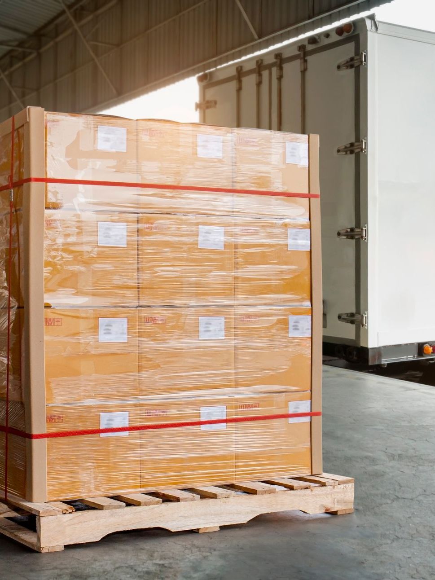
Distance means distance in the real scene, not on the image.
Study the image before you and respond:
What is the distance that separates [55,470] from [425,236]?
162 inches

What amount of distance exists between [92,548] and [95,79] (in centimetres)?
1566

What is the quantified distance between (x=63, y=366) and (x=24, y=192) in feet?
2.53

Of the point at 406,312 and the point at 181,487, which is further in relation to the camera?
the point at 406,312

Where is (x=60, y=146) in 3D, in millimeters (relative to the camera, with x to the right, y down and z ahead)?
(-682, -627, 3119)

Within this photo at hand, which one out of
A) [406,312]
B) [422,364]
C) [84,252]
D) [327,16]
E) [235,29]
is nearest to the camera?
[84,252]

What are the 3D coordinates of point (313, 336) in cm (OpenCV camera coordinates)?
(48, 23, 359)

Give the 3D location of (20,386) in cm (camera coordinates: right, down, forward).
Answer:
(-87, 43, 317)

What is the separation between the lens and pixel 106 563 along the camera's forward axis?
2.84 m

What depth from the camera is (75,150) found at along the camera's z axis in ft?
10.3

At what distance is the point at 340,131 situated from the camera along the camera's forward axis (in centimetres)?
607

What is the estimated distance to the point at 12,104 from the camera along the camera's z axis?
22.0 m

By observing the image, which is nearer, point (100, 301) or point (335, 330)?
point (100, 301)

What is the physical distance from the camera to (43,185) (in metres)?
3.08

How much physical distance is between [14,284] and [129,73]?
13.3m

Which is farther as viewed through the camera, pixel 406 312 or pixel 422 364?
pixel 422 364

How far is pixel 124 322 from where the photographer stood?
3.22m

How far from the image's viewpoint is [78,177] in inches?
124

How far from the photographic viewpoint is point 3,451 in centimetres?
335

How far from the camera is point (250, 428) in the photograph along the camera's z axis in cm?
344

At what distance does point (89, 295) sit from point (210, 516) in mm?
1127

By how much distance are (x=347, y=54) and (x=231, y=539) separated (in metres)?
4.24

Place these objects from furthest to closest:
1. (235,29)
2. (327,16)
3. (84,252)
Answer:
(235,29), (327,16), (84,252)
